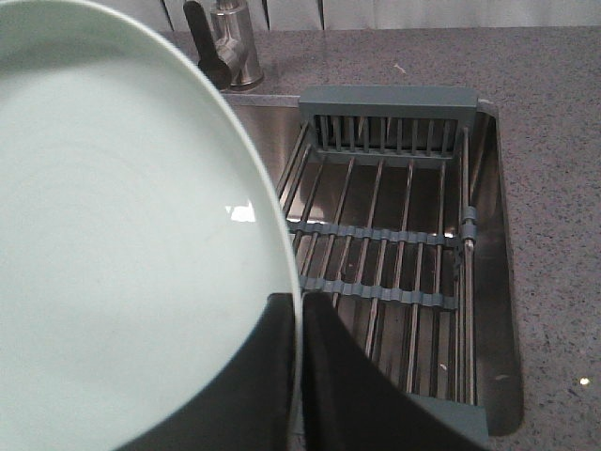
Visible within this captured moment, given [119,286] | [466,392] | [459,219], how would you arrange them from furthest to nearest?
[459,219] → [466,392] → [119,286]

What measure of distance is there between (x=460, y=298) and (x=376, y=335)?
0.066 metres

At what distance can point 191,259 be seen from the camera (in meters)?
0.139

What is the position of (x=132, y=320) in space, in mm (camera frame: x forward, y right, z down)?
(141, -50, 33)

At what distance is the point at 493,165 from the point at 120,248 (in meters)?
0.366

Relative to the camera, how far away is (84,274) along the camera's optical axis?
0.474 feet

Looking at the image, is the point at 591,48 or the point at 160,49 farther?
the point at 591,48

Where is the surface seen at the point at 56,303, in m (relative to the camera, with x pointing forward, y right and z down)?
(0.146, -0.075, 0.029)

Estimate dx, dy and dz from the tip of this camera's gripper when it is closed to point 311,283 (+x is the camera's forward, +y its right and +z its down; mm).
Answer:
(253, 9, 28)

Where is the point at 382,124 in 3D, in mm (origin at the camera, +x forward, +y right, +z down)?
(502, 90, -93)

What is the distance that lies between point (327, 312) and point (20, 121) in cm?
11.6

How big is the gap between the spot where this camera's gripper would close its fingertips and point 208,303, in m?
0.031

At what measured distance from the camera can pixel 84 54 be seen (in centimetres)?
14.0

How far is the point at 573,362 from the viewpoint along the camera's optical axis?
0.884 ft

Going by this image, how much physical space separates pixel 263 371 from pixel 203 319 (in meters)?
0.061

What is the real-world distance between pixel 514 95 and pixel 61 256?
17.99 inches

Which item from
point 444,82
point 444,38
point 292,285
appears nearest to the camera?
point 292,285

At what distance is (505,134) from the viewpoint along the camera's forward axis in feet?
1.405

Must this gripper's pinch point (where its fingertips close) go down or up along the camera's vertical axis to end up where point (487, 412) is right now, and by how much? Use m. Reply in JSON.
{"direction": "down", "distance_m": 0.085}

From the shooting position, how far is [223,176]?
0.453 ft

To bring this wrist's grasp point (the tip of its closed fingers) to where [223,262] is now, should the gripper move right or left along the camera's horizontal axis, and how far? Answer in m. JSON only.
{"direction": "left", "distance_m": 0.022}

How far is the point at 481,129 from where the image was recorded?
474 millimetres

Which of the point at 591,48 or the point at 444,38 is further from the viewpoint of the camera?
the point at 444,38

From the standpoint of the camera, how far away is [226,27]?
1.687 ft

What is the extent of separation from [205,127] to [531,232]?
286 mm

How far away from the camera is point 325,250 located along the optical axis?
0.406 m

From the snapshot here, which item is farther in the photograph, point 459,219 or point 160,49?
point 459,219
